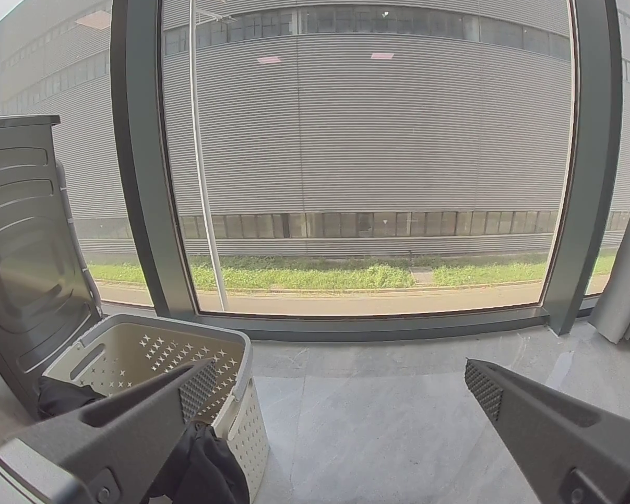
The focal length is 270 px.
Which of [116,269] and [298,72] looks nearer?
[298,72]

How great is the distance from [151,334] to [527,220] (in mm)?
1207

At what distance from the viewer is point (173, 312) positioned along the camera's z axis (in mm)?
910

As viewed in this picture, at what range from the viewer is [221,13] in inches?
24.60

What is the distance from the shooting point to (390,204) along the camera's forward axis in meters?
0.83

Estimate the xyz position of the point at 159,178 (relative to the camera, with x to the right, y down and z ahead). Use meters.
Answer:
(-0.510, -0.231, 0.799)

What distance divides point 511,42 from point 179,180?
3.930 feet

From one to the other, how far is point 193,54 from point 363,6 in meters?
0.54

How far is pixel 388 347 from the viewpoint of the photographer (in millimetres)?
906

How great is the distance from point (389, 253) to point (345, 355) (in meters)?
0.38

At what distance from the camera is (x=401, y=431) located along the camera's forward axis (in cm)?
60.7

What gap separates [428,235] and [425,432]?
59.4cm

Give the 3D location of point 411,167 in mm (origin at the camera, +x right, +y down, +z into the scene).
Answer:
(297, -258, 778)

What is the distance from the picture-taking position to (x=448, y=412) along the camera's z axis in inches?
25.06

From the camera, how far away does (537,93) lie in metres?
0.63

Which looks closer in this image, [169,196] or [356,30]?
[356,30]

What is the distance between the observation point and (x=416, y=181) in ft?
2.60

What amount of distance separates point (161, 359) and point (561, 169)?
1378 millimetres

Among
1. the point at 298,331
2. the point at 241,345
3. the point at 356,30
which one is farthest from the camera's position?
the point at 298,331

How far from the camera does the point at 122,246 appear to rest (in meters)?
0.98

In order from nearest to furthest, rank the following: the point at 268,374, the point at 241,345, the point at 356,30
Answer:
the point at 241,345, the point at 356,30, the point at 268,374

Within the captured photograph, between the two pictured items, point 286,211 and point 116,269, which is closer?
point 286,211

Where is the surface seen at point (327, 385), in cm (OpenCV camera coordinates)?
(3.3, 40.1, 77.3)
